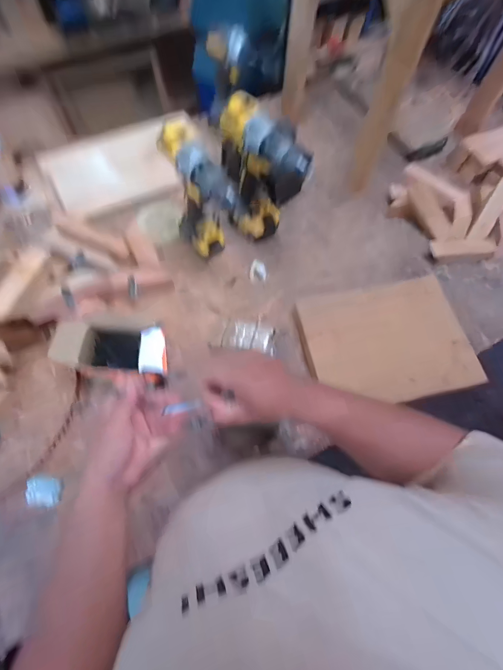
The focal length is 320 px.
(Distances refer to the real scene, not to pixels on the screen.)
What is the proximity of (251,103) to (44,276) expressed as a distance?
0.502 m

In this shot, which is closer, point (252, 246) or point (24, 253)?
point (24, 253)

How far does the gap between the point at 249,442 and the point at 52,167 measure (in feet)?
2.635

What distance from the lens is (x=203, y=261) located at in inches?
30.33

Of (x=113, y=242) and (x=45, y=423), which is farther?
(x=113, y=242)

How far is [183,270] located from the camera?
0.756 metres

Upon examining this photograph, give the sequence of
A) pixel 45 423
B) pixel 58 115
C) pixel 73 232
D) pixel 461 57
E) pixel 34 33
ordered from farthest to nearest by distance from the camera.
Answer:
pixel 58 115
pixel 34 33
pixel 461 57
pixel 73 232
pixel 45 423

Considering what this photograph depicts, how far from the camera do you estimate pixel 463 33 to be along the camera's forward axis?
3.598 ft

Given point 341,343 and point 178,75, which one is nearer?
point 341,343

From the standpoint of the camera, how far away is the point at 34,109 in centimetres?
156.3

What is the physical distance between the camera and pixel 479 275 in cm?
78.2

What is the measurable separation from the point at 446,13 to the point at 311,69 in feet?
1.622

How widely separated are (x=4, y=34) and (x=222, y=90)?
1.132 meters

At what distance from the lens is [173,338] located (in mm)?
683

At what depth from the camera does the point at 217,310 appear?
720 millimetres

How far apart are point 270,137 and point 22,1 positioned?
1.422 meters

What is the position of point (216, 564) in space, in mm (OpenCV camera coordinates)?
(-28, 186, 250)

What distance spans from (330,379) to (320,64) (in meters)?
1.149

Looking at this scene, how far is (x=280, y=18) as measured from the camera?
109.3 cm

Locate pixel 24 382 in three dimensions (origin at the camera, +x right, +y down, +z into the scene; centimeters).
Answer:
(-43.3, 9.3, 62.0)

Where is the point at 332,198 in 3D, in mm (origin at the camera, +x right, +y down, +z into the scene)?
(216, -357, 870)

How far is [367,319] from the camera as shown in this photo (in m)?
0.686

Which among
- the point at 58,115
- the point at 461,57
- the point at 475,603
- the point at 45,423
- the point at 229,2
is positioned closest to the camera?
the point at 475,603
